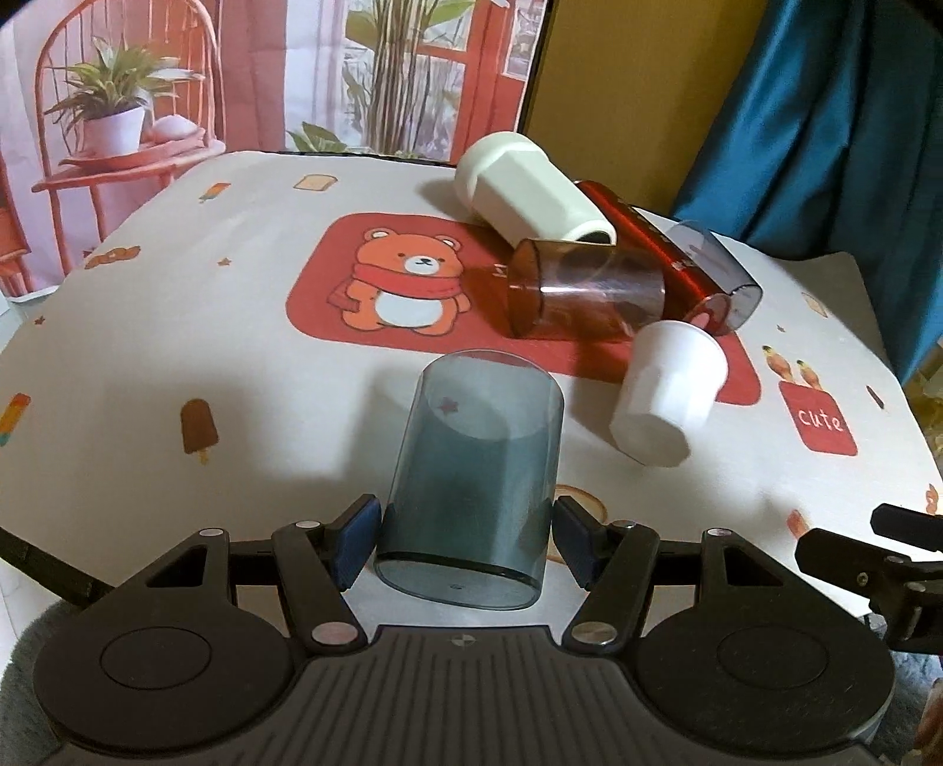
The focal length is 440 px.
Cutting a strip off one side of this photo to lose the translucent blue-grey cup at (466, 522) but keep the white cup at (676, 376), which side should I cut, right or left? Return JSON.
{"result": "left"}

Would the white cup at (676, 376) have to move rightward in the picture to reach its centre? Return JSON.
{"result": "no"}

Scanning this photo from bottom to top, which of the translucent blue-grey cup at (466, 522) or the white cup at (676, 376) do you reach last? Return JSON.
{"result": "the white cup"}

